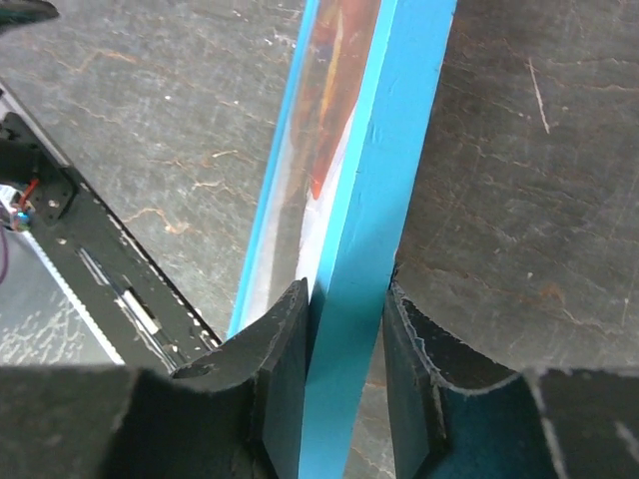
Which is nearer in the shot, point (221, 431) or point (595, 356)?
point (221, 431)

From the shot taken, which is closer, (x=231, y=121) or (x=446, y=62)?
(x=446, y=62)

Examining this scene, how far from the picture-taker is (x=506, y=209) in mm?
361

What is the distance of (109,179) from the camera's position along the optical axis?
581mm

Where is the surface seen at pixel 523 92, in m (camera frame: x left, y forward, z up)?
(-0.177, 0.360, 0.128)

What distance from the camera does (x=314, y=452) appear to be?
5.62 inches

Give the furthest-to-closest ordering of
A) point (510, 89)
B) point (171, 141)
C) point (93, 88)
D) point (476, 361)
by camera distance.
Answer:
point (93, 88) → point (171, 141) → point (510, 89) → point (476, 361)

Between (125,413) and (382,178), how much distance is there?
0.122 meters

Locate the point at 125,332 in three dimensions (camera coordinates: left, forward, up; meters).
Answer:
(0.236, 0.546, -0.115)

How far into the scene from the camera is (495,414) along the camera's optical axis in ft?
0.127

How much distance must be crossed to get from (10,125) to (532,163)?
2.351 feet

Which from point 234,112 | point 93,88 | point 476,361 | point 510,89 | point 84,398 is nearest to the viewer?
point 84,398

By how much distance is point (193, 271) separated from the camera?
50.9 centimetres

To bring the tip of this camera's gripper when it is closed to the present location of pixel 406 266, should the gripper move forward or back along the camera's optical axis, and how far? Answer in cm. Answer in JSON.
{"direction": "forward", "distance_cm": 24.8}

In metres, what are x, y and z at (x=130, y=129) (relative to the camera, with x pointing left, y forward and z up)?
(0.240, 0.569, 0.141)

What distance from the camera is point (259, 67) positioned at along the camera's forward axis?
48.6 centimetres

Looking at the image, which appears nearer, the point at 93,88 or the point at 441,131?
the point at 441,131

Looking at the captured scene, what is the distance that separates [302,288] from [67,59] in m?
0.670

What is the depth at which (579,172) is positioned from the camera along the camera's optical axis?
0.337 m

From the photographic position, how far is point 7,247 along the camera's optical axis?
661 mm

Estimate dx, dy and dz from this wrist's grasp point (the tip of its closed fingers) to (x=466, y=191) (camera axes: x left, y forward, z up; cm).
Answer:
(-12.3, 22.8, 6.1)

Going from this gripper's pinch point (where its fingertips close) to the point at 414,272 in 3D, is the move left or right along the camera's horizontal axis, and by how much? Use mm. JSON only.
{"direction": "right", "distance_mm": 79}

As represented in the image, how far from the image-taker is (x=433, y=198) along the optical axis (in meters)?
0.390

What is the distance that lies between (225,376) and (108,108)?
0.615 metres

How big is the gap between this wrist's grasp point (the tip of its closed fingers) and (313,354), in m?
0.025

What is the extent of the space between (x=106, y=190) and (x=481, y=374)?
0.600 m

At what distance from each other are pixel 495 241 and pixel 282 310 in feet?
0.985
